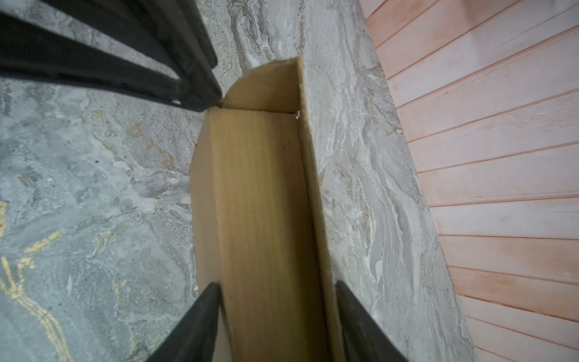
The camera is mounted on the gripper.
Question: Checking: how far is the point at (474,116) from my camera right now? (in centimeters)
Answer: 38.4cm from the camera.

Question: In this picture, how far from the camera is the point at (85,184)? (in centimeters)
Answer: 18.6cm or so.

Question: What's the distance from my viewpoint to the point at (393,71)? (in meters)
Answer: It's roughly 0.465m from the lens.

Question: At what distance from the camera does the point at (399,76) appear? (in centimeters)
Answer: Roughly 46.0cm.

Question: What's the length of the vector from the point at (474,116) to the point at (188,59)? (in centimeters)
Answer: The distance is about 51.9cm.

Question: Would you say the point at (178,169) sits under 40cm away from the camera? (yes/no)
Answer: Yes

